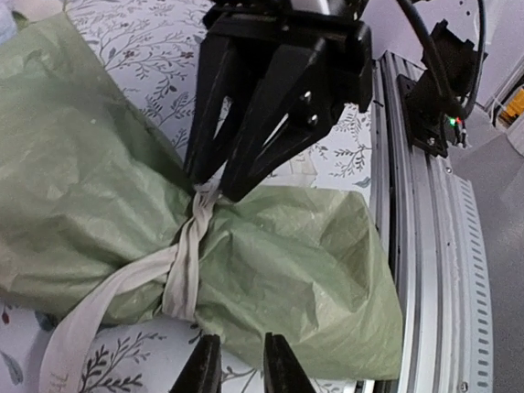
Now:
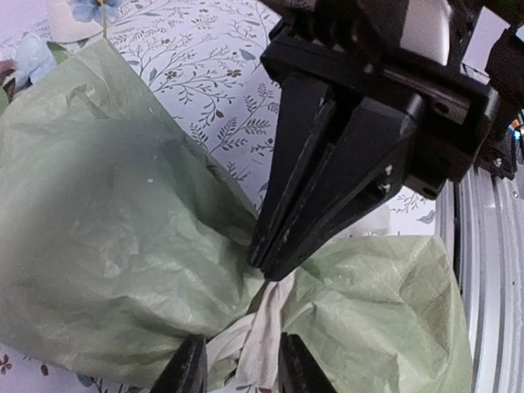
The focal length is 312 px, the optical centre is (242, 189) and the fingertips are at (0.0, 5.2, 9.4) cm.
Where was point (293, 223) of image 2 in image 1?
[238, 142]
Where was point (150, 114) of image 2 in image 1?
[98, 82]
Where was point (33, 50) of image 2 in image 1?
out of view
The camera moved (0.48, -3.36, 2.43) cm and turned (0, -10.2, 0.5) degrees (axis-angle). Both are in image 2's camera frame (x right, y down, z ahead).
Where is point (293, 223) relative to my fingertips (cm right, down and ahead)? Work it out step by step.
Same point in image 1: (238, 142)
Lens distortion: small
Without the rotation = (238, 142) rotated by (0, 10.2, -0.5) degrees = (294, 141)
Parallax in y = 141 - 223 = -82 px
Pixels from centre = 141 - 189 = -48 px
Depth = (focal length * move down - pixels from centre * move ahead) / parallax = (312 * (-3.36) - (-48) * 2.43) / (-82) = (-1048.32 - (-116.64)) / (-82) = -931.68 / (-82) = 11.4 cm
Right of the camera = (x - centre x) * depth / focal length = (293 - 242) * 11.4 / 312 = 1.9 cm
Down from the camera = (y - centre y) * depth / focal length = (223 - 189) * 11.4 / 312 = 1.2 cm
Offset = (right, down, depth) - fingertips = (1.9, 1.2, 11.4) - (0.0, 5.2, 9.4) = (1.9, -4.0, 2.0) cm
Between the fingers? no
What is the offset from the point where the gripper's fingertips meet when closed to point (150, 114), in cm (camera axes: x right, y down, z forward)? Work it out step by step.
Same point in image 1: (98, 82)
Lens distortion: too large to triangulate
Depth ~ 25.2 cm
Right of the camera ~ -7.8 cm
Down from the camera ~ -6.3 cm
Offset = (right, down, depth) - fingertips = (-7.8, -6.3, 25.2) - (0.0, 5.2, 9.4) = (-7.8, -11.5, 15.8) cm
Between the fingers? no
